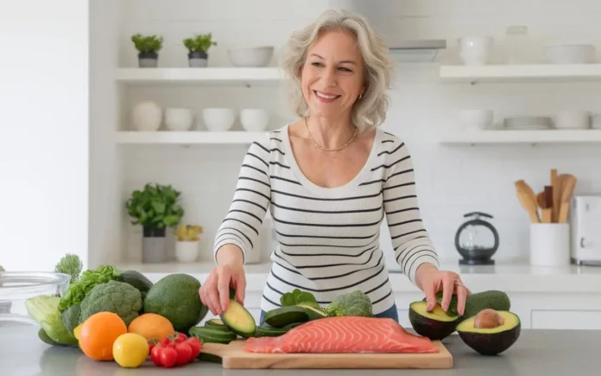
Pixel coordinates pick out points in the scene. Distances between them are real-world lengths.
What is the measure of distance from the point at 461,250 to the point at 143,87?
1853 mm

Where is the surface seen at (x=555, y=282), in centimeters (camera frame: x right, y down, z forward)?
(113, 42, 346)

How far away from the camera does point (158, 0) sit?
164 inches

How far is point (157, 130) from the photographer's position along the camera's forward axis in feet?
13.3

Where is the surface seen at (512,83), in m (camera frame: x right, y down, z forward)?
(1.09, -0.54, 4.04)

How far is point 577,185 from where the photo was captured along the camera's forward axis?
402 cm

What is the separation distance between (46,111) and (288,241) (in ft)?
5.89

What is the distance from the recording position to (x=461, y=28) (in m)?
4.05

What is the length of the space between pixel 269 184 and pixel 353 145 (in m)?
0.27

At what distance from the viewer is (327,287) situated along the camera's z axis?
2264mm

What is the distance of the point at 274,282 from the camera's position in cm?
232

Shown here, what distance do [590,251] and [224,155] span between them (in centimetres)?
189

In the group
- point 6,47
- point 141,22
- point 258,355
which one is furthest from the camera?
point 141,22

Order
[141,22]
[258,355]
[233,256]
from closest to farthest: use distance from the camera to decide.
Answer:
[258,355] → [233,256] → [141,22]

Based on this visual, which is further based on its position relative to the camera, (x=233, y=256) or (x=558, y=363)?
(x=233, y=256)

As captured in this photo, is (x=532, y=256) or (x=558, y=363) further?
(x=532, y=256)

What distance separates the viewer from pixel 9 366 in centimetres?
149

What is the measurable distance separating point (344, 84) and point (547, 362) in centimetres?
94

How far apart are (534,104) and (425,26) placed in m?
0.69

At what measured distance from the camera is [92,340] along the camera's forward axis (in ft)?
4.83

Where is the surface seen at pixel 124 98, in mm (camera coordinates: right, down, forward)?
(-926, -469, 4129)

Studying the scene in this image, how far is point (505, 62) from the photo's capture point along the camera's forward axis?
13.1 ft
